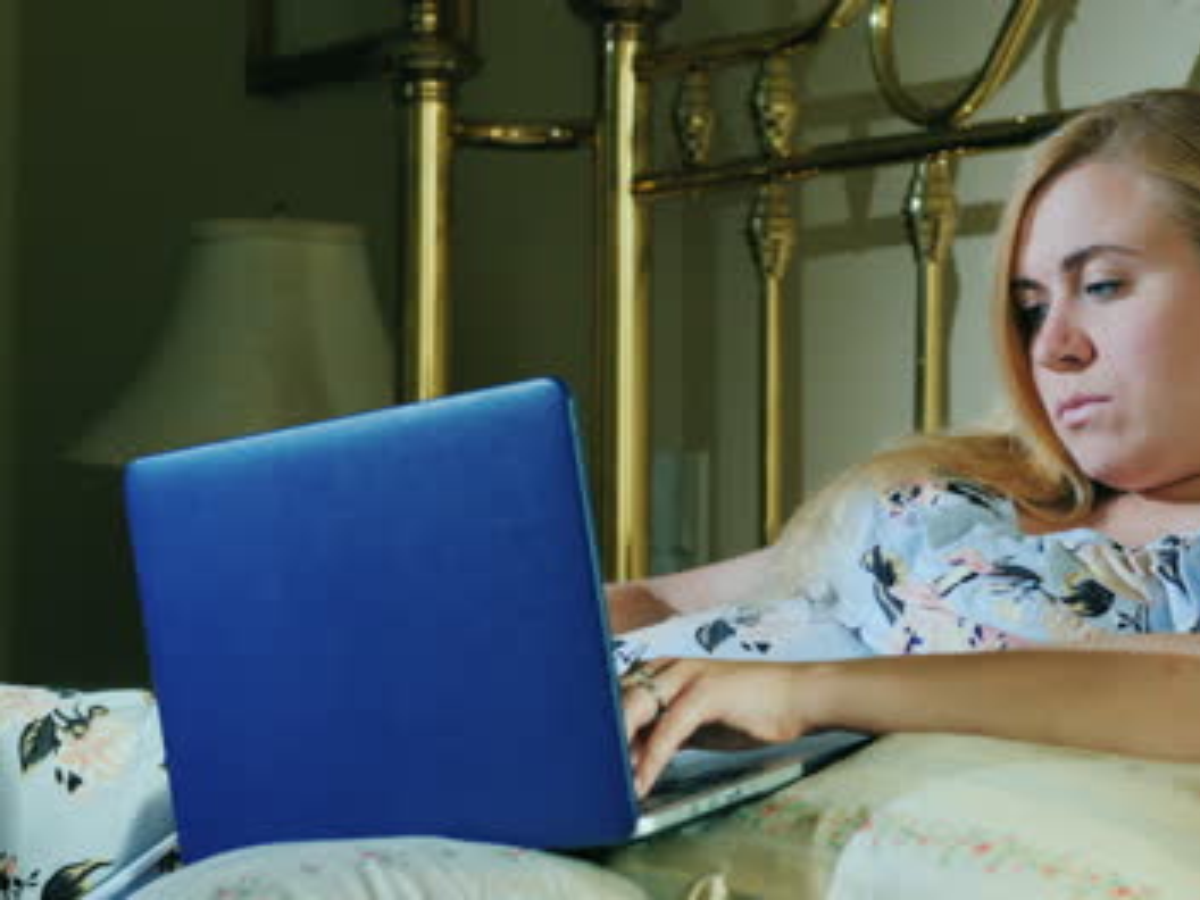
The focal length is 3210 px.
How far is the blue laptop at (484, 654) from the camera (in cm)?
174.4
